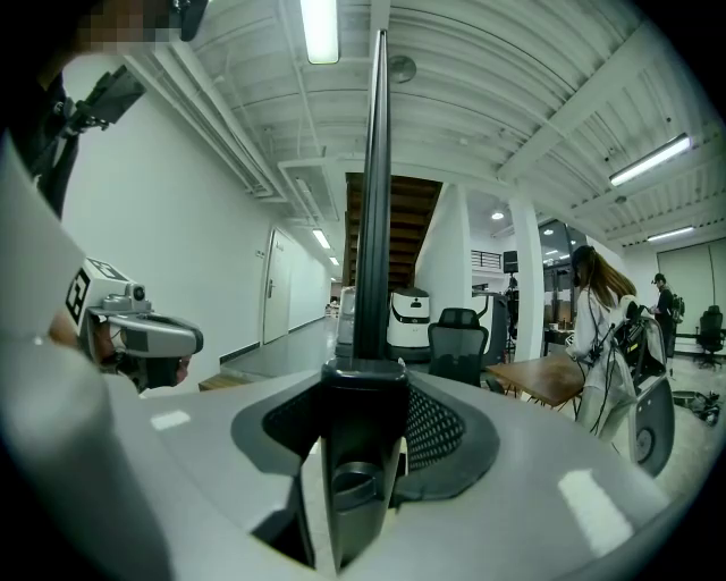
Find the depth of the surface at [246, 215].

198.9 cm

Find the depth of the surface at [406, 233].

269.9 cm

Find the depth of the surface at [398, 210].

241.3 cm

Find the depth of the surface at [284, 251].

318.5 cm

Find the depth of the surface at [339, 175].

184.1 cm

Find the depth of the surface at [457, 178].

165.9 cm

